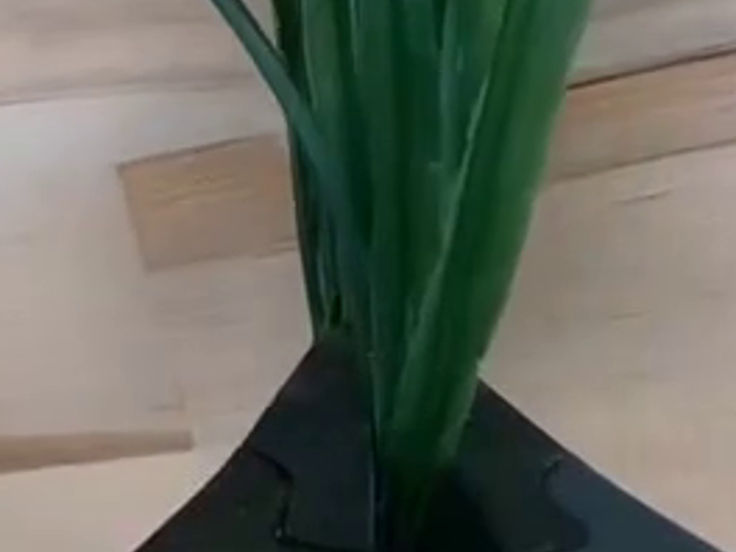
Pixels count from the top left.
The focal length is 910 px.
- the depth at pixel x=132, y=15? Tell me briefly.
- The range from the camera to pixel x=132, y=15 is 115 mm.
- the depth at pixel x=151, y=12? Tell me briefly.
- The range from the camera to pixel x=151, y=12 is 115 mm.
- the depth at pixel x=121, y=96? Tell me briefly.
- The range from the camera to pixel x=121, y=96 is 119 mm.
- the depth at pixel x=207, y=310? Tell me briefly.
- The range from the camera to pixel x=207, y=310 is 128 mm.
